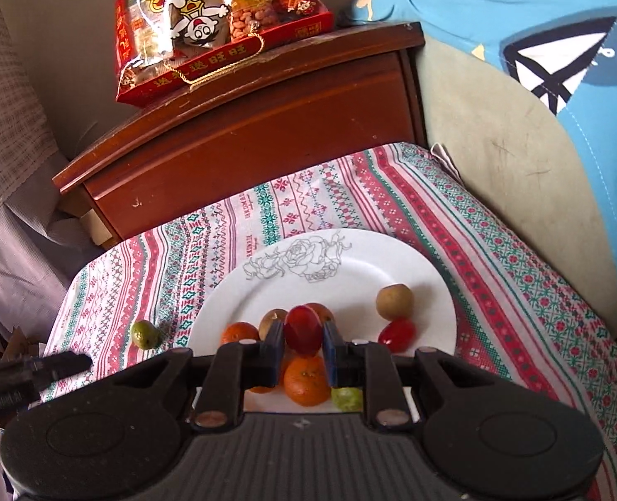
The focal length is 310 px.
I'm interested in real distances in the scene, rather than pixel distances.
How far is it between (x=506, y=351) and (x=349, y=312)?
12.3cm

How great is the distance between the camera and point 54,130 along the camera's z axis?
1.924 feet

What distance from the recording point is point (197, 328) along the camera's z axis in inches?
9.98

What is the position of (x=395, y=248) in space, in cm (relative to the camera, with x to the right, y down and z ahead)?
(7.4, -0.2, 25.6)

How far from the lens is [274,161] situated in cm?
37.4

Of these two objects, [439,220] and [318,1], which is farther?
[318,1]

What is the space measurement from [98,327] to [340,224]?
32.9 cm

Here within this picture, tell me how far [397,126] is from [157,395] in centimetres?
39.4

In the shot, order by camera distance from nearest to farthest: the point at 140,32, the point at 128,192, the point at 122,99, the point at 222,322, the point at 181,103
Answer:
the point at 222,322
the point at 181,103
the point at 128,192
the point at 140,32
the point at 122,99

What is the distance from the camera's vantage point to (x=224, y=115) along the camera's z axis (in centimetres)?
32.3

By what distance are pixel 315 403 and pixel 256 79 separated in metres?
0.309

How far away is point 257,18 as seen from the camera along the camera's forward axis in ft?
1.314

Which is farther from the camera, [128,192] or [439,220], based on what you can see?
[128,192]

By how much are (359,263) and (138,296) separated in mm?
270

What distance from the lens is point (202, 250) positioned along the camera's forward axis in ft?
1.163

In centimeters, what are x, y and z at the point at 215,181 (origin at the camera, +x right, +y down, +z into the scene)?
(-11.9, -8.8, 37.6)

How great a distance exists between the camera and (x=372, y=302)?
0.772 ft

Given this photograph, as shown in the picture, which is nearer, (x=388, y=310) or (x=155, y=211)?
(x=388, y=310)

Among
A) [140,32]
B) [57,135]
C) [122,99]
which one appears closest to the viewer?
[140,32]

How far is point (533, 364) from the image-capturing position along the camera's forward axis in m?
0.152

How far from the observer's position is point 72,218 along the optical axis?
19.95 inches

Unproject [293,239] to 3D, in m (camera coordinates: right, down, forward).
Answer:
(-0.014, -0.011, 0.303)

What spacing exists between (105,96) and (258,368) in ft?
2.761
